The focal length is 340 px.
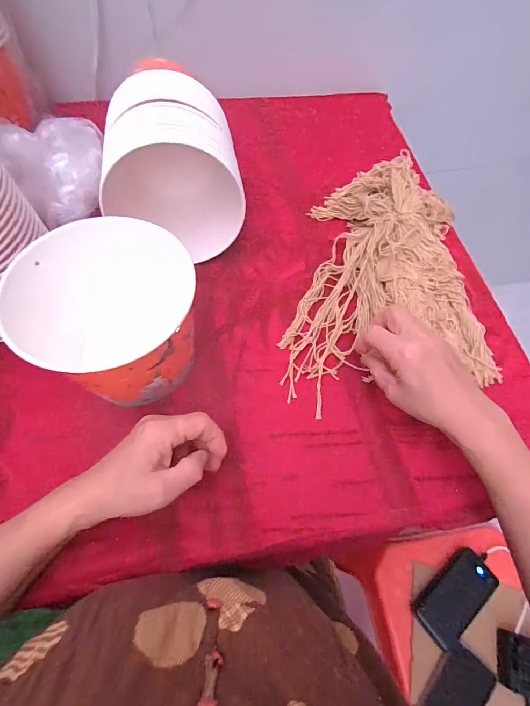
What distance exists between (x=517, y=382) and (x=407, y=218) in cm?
26.4

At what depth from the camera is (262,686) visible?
0.690 feet

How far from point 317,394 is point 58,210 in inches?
14.43

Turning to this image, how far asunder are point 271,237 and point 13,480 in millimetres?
437

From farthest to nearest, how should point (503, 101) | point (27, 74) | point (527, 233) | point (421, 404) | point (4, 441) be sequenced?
point (527, 233)
point (503, 101)
point (27, 74)
point (4, 441)
point (421, 404)

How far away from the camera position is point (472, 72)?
1.467 metres

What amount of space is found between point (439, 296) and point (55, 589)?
52.3 cm

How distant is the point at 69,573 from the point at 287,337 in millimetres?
322

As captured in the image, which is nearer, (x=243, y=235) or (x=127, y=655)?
(x=127, y=655)

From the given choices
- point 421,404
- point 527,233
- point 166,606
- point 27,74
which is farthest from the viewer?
point 527,233

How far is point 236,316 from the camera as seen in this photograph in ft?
1.450

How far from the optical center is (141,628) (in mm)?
228

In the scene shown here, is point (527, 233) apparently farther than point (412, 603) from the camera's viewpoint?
Yes

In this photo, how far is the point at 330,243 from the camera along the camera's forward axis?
0.511 meters

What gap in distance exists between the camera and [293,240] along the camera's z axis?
0.512 metres

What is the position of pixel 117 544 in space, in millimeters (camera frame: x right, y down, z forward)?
(-139, 182, 321)

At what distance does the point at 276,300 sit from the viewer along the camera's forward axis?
0.461m

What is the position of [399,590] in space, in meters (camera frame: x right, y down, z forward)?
(0.239, 0.423, 0.603)

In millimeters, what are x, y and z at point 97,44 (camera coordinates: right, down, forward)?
(-293, -540, 594)

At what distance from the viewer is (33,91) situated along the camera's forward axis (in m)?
0.553

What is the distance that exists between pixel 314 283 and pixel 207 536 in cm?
33.4

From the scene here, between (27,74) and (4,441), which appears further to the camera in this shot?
(27,74)

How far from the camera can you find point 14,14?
52.2 centimetres
